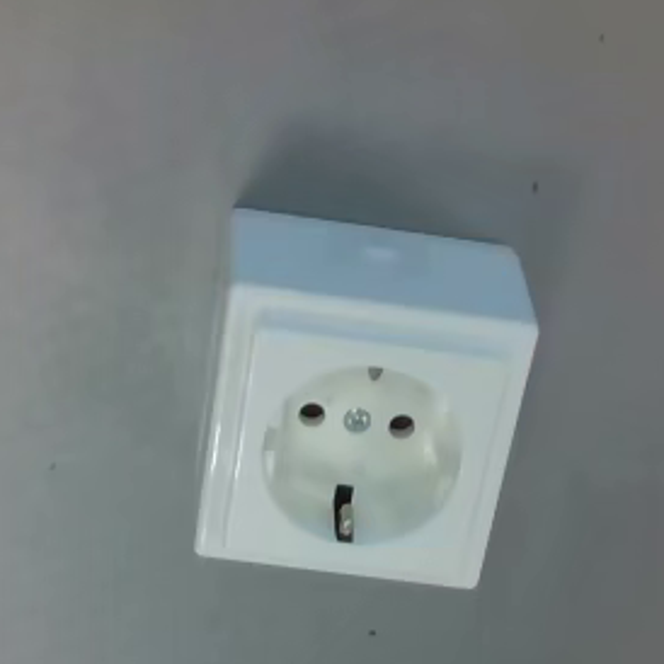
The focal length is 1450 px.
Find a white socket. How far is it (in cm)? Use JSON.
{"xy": [376, 345], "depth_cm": 28.3}
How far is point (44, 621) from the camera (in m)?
0.363
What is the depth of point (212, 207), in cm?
31.6
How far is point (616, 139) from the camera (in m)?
0.313
